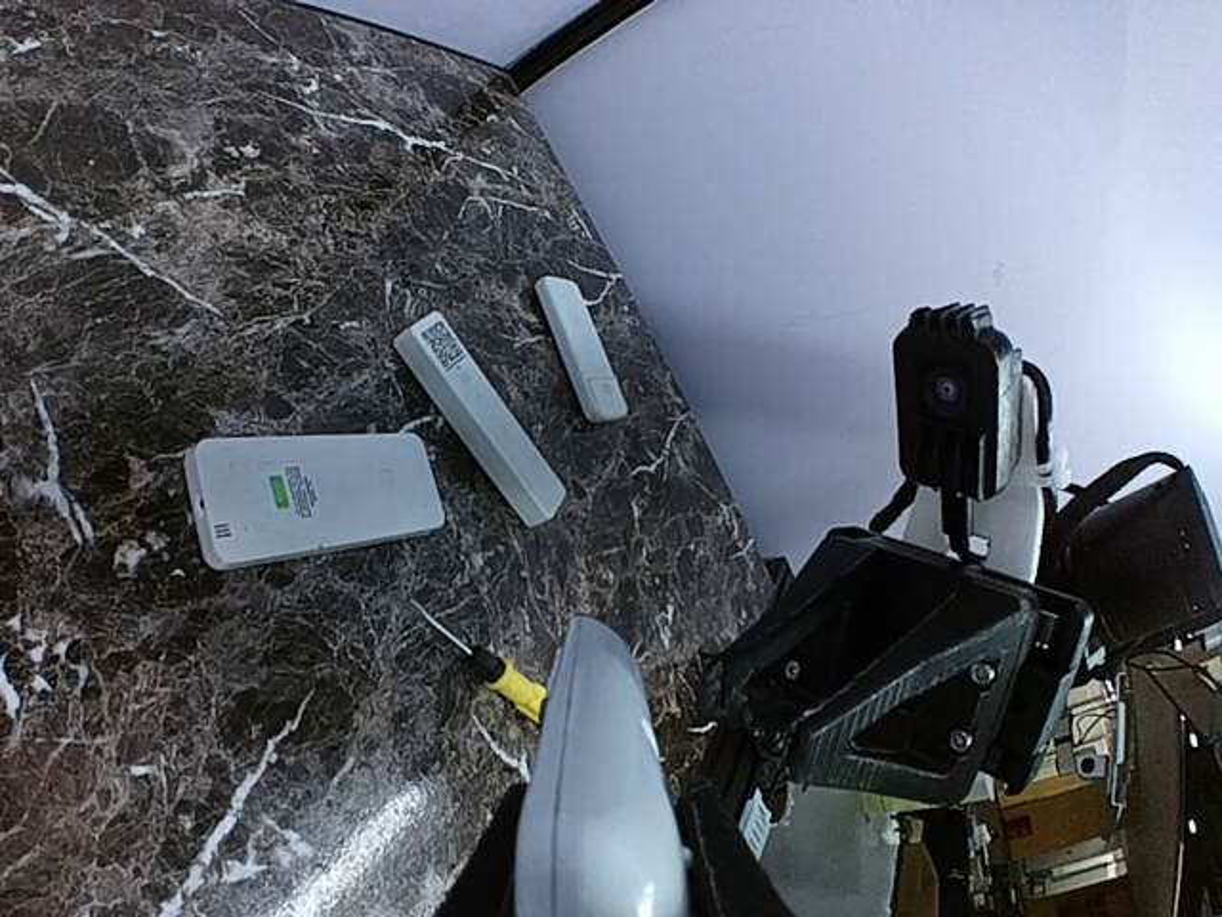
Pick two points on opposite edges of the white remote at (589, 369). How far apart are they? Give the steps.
Real size ≈ 13.4 cm
Edge pixels: (553, 277), (610, 421)
Size in the image = √((610 - 553)² + (421 - 277)²) = 155 px
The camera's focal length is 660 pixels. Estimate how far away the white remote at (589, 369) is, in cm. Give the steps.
Depth = focal length × real size / size in the image = 660 × 13.4 / 155 = 57.1 cm
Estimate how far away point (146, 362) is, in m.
0.242
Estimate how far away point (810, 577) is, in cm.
18.7
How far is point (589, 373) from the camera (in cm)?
53.9
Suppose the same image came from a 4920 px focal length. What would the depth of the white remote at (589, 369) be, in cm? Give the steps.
Depth = focal length × real size / size in the image = 4920 × 13.4 / 155 = 425.3 cm
